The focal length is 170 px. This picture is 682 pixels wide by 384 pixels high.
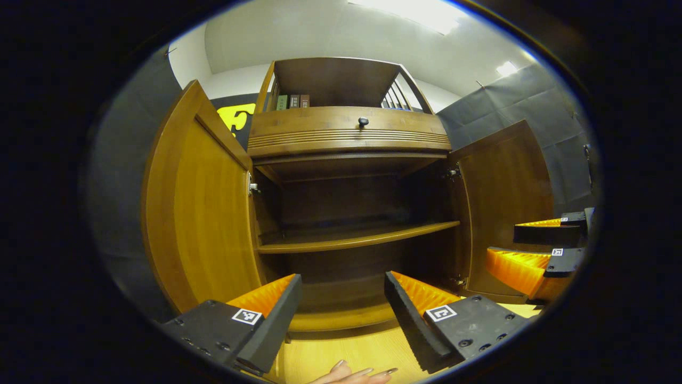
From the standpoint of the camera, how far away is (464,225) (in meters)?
0.383

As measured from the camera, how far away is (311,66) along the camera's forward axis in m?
0.538

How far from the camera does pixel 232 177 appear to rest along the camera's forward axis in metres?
0.247

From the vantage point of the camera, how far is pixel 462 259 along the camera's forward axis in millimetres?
382

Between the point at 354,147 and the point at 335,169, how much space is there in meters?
0.167

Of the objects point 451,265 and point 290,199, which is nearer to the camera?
point 451,265

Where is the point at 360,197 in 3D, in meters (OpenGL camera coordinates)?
(0.092, -0.013, -0.694)

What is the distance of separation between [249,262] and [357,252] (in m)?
0.501

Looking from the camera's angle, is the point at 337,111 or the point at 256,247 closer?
the point at 256,247

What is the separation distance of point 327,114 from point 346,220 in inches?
17.98

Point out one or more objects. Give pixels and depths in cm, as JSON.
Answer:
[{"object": "dark knob", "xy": [363, 121], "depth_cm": 38.4}, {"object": "wooden shoe cabinet", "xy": [349, 138], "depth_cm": 38.8}]

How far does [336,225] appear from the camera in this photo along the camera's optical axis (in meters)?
0.678

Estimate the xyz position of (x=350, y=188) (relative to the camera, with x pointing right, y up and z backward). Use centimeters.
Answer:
(5.3, 3.2, -69.8)

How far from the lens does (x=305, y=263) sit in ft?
2.092

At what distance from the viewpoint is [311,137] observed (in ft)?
1.243

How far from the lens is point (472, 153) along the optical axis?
13.50 inches

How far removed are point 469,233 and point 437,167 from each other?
0.260m

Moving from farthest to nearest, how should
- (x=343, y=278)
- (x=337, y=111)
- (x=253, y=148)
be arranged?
(x=343, y=278), (x=337, y=111), (x=253, y=148)
